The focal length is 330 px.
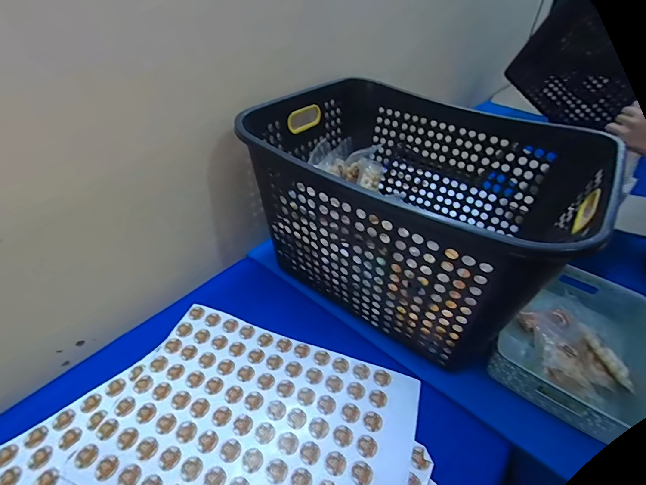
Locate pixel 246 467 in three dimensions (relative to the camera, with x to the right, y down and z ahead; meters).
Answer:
(-0.112, 0.331, 0.494)

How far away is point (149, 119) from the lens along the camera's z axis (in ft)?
2.031

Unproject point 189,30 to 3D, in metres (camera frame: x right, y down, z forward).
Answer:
(-0.220, -0.349, 0.551)

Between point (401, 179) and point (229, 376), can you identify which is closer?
point (229, 376)

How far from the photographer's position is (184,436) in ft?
1.714

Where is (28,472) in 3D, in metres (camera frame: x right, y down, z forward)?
(-0.425, 0.332, 0.484)

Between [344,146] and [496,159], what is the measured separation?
0.356 m

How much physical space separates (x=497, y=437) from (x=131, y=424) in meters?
0.590

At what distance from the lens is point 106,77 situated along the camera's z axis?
1.904ft

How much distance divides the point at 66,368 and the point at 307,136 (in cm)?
65.2

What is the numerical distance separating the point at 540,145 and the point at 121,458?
0.919 metres

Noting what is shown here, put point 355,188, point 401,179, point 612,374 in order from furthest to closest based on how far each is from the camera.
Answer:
point 401,179 → point 612,374 → point 355,188

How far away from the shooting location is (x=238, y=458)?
1.646ft

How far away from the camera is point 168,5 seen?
53.2cm

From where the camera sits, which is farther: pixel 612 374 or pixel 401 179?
pixel 401 179

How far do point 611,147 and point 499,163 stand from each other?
0.602ft

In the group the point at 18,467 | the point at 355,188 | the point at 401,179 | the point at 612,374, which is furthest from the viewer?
the point at 401,179

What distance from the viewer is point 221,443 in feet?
1.699

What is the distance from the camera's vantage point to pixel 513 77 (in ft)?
4.575

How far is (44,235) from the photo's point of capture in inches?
23.88

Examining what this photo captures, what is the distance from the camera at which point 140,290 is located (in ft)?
2.281

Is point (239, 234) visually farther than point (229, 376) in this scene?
Yes

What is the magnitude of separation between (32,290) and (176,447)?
0.382m
